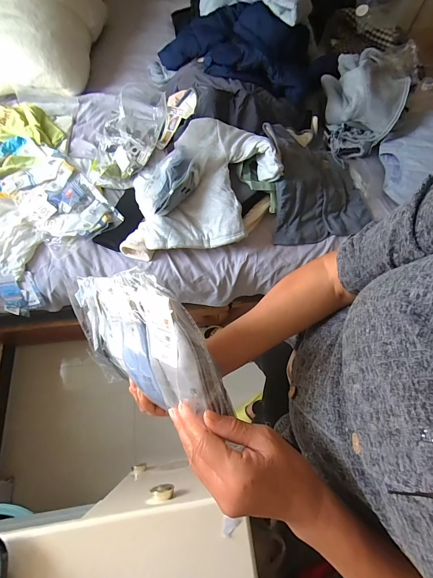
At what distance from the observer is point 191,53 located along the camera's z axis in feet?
3.587

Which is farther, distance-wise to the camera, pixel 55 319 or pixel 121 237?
pixel 55 319

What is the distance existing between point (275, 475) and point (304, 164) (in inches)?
36.44

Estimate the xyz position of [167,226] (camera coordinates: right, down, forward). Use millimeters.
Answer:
(-144, -183, 825)

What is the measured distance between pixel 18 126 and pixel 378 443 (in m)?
1.353

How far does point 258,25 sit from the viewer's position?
1.009m

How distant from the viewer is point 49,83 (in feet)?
3.395

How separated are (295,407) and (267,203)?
28.00 inches

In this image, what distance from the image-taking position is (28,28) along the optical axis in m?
0.957

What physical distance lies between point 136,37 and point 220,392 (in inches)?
65.76

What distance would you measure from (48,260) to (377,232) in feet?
2.865

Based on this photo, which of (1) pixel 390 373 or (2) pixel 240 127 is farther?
(2) pixel 240 127

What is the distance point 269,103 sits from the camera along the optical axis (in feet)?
3.157

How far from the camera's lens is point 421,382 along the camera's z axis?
18.0 cm

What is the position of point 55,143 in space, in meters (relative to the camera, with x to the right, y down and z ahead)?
(-0.589, -0.532, 1.020)

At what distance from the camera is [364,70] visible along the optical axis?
906mm

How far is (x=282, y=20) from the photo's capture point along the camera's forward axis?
3.261 ft

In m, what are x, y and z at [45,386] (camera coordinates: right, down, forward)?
(-0.863, 0.489, 1.407)

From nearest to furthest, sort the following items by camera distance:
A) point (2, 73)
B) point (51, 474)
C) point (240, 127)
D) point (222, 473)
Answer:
point (222, 473)
point (240, 127)
point (2, 73)
point (51, 474)

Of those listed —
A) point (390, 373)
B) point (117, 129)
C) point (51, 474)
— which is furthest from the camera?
point (51, 474)

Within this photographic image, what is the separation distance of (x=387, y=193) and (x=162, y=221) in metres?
0.777

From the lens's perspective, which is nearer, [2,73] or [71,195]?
[71,195]

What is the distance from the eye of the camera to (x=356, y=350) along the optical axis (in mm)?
232
